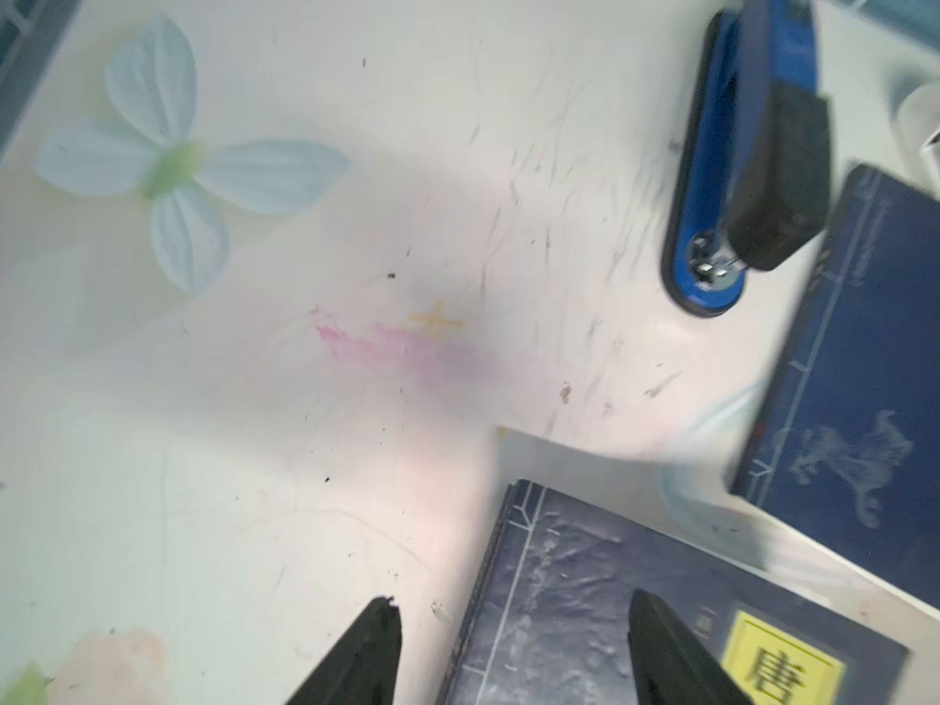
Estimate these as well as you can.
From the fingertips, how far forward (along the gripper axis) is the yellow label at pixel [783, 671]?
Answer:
14 millimetres ahead.
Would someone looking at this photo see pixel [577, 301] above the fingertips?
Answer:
Yes.
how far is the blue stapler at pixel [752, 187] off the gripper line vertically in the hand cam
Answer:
Move 80 millimetres up.
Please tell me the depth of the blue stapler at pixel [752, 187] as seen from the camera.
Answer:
151 millimetres, roughly.
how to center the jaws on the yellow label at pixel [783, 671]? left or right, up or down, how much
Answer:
Shift 90 millimetres to the right and 54 millimetres down.
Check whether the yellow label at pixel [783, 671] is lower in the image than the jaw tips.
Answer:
Yes.
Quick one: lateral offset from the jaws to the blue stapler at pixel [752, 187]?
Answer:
Estimate: 91 millimetres to the right.
